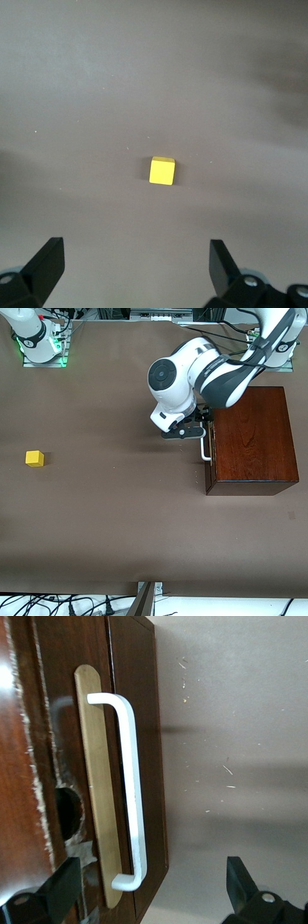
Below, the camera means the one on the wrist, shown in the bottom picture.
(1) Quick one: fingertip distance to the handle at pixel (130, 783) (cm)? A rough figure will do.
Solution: 6
